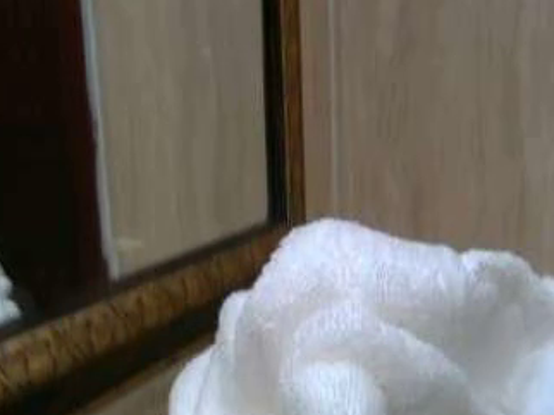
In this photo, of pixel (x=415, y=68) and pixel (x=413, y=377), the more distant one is pixel (x=415, y=68).
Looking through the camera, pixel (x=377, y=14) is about 56.7 centimetres away.
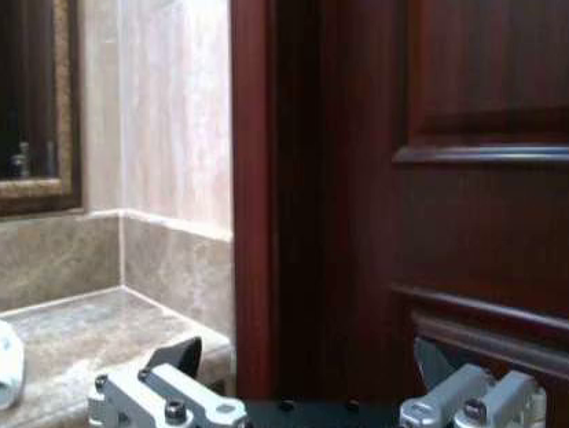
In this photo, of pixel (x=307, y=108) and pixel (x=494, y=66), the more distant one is pixel (x=307, y=108).
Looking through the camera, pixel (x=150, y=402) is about 13.1 centimetres away.
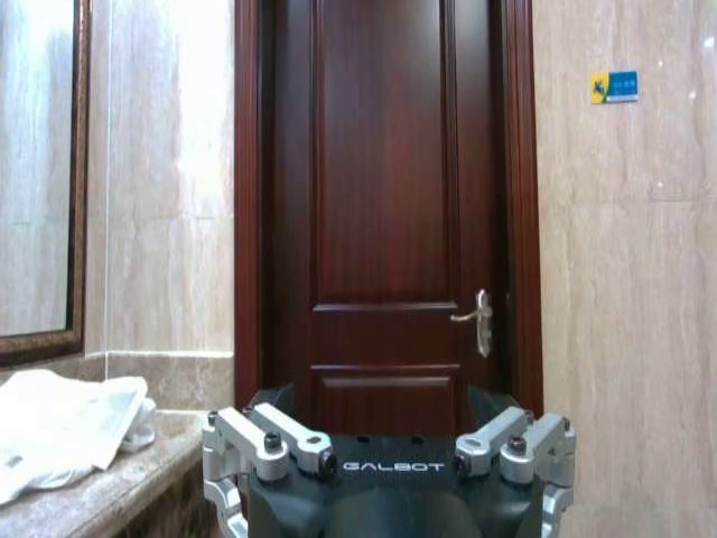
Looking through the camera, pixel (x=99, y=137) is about 107.3 centimetres away.
